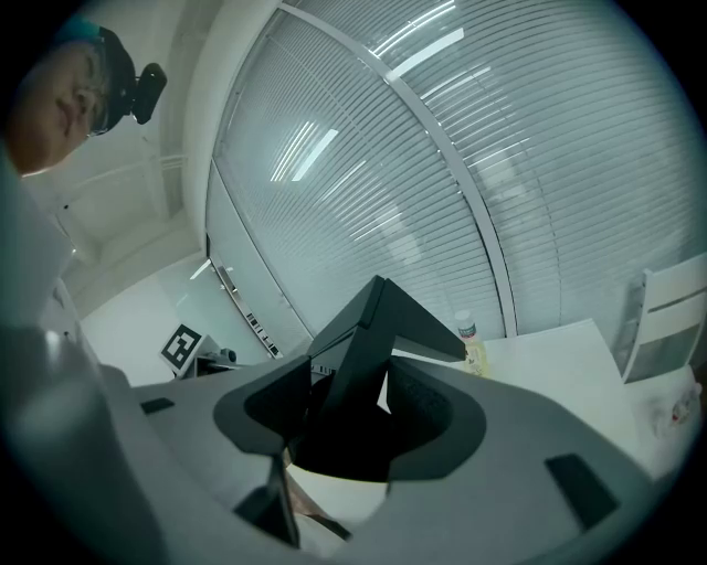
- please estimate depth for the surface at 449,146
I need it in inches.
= 11.6
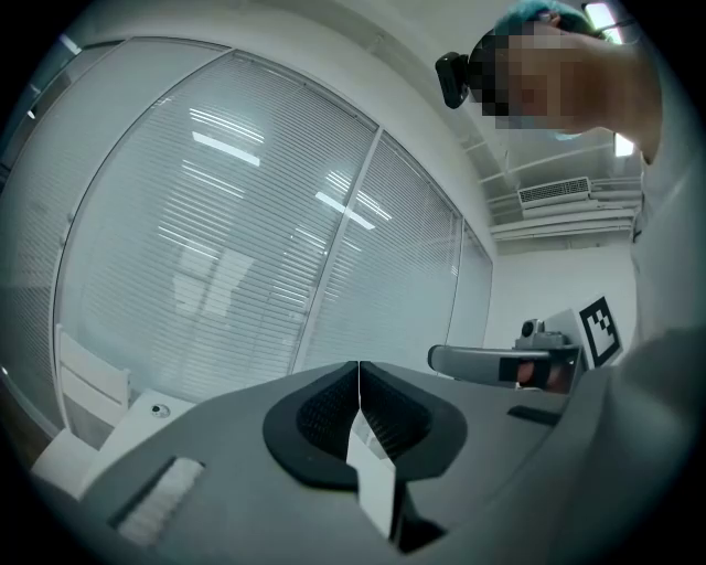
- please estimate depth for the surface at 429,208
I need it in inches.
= 43.7
